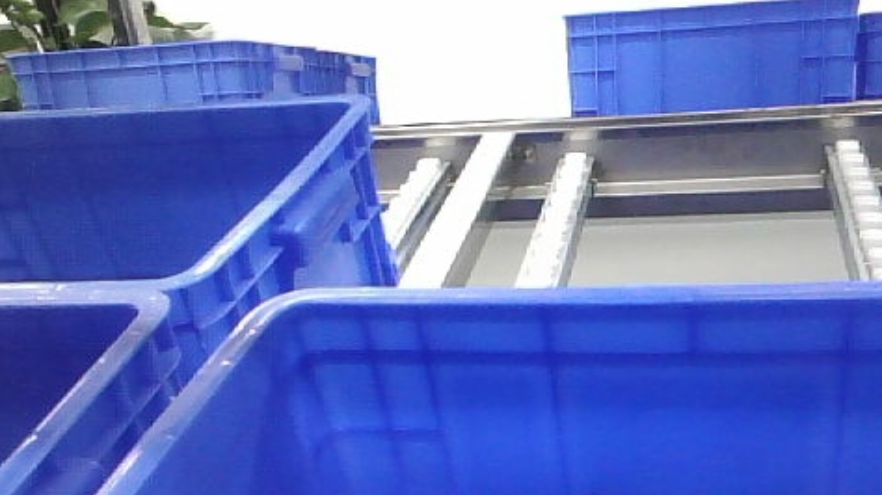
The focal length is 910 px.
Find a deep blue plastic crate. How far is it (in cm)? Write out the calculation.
Location: (760, 53)
Edge pixels: (571, 65), (855, 48)
Size in pixels = √((855 − 571)² + (65 − 48)²) = 285 px
True size ≈ 42.3 cm
Distance = focal length × true size / size in pixels = 910 × 42.3 / 285 = 135.1 cm
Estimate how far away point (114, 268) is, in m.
0.86
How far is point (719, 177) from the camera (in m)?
1.08
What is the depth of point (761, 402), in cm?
44.5
